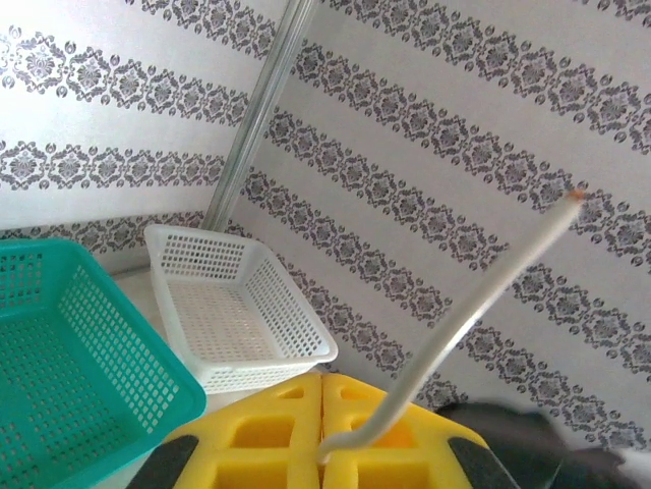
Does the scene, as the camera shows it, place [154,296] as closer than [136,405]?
No

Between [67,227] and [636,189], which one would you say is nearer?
[636,189]

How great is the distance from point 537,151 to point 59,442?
0.741 meters

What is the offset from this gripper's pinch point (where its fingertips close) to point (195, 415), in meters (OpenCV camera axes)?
(-0.136, 0.149, 0.343)

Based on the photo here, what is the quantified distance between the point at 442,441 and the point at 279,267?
29.65 inches

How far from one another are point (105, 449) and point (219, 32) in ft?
2.020

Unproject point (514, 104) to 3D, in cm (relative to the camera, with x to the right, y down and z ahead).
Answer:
(30.0, -21.9, 60.8)

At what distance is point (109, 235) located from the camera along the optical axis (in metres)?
0.702

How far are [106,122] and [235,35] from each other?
26.2 centimetres

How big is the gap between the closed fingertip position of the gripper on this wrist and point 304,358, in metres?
0.522

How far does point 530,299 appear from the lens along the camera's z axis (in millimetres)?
644

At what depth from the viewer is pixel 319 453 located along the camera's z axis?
0.198 ft

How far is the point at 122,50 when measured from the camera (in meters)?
0.535

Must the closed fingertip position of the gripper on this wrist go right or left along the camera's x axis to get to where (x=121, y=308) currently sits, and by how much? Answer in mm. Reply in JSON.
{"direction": "left", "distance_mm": 262}

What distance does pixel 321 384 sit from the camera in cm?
8.5

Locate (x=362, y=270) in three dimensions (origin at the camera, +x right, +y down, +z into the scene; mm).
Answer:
(85, 44, 774)

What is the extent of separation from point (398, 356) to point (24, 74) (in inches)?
27.98

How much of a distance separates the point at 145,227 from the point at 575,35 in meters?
0.734

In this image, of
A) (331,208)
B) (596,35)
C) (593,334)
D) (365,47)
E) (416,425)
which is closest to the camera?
(416,425)

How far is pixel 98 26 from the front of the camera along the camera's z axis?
494 millimetres

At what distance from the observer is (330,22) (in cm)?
72.0

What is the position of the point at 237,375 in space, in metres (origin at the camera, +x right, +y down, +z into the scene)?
(-0.111, 0.175, 0.548)

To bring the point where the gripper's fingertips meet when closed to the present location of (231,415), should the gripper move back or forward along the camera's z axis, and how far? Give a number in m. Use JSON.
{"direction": "back", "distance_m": 0.022}

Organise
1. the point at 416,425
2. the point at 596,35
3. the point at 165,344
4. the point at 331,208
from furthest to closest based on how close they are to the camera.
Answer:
1. the point at 331,208
2. the point at 596,35
3. the point at 165,344
4. the point at 416,425

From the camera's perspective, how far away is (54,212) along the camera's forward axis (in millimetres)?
591

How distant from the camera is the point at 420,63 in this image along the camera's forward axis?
66.1cm
